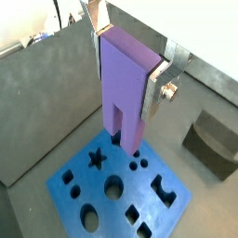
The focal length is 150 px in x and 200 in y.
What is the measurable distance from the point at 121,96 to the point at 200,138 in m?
0.308

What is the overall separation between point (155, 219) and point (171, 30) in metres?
0.281

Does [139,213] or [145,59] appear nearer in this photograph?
[145,59]

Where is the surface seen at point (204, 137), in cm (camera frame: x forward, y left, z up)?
(41.1, -25.2, -3.6)

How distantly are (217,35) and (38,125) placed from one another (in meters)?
0.412

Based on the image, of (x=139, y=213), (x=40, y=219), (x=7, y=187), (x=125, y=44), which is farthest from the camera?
(x=7, y=187)

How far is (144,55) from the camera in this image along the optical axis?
0.118m

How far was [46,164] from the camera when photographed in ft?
1.283

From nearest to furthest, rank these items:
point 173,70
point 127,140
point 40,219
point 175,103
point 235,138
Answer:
1. point 173,70
2. point 127,140
3. point 40,219
4. point 235,138
5. point 175,103

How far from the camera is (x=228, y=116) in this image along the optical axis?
0.475m

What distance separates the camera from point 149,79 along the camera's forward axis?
0.110m

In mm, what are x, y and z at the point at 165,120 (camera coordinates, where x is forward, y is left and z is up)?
(469, -157, -1)

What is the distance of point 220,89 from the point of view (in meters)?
0.541

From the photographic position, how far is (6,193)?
1.144 feet

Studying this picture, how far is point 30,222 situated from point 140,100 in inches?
13.62

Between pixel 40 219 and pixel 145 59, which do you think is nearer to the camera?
pixel 145 59

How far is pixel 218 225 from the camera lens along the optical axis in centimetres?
32.1

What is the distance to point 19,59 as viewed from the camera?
338mm

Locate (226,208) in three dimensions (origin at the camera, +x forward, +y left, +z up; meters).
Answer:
(0.337, -0.257, -0.156)

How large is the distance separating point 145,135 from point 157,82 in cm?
34.1

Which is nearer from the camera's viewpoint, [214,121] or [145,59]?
[145,59]

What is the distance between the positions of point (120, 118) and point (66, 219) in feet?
0.669

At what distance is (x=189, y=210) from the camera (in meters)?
0.336
